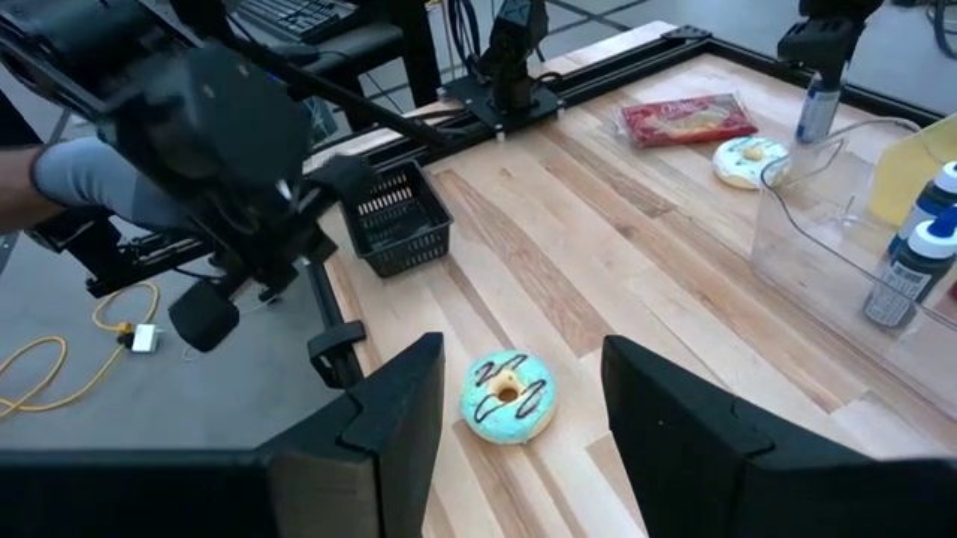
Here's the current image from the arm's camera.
If the bottle at pixel column 921, row 262 tows the mint-iced doughnut behind it, which way is the pair heading in the image, left or right?
Answer: right
After a vertical flip (top swapped with bottom), which half of the image would the bottle at pixel column 921, row 262 be in, right or left?
Answer: right
In a Cartesian frame with y pointing up over the image, would subtracting the y of the mint-iced doughnut from the y of the bottle at pixel column 921, row 262 give a negative or positive number?
Answer: positive
If fog creeps into the image from the top edge, which of the mint-iced doughnut or the bottle at pixel column 921, row 262 is swallowed first?
Answer: the bottle
